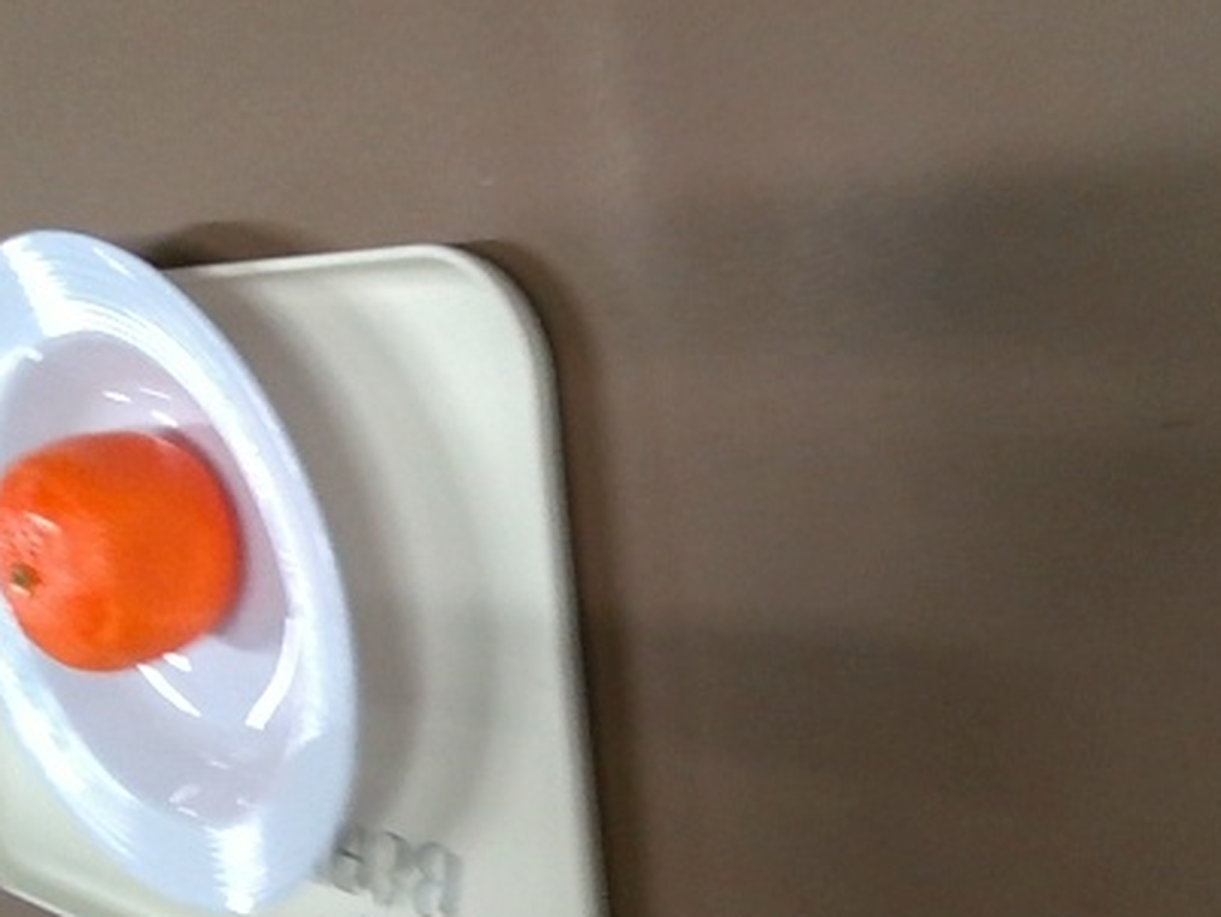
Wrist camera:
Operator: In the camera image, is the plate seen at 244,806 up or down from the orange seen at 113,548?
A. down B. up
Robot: A.
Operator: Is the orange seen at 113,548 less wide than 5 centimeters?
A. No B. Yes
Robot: A.
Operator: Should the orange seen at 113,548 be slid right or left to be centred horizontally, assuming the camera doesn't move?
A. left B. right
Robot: B.
